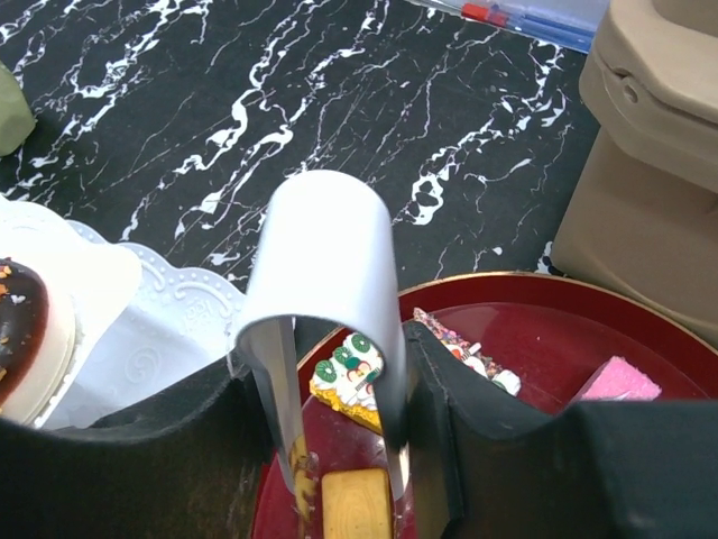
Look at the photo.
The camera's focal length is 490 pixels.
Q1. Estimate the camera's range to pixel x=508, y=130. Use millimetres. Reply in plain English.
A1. From the viewpoint of this photo, pixel x=508, y=130 is 364 millimetres away.

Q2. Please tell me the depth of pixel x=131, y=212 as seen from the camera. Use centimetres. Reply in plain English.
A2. The depth of pixel x=131, y=212 is 36.9 centimetres.

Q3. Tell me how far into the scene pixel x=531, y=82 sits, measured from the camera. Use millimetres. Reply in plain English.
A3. The camera sees pixel x=531, y=82 at a depth of 382 millimetres.

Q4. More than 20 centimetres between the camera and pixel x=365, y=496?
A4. yes

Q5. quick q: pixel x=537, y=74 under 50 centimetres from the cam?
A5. yes

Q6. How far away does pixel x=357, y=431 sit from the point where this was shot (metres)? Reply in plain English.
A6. Pixel x=357, y=431 has a depth from the camera of 0.281 metres.

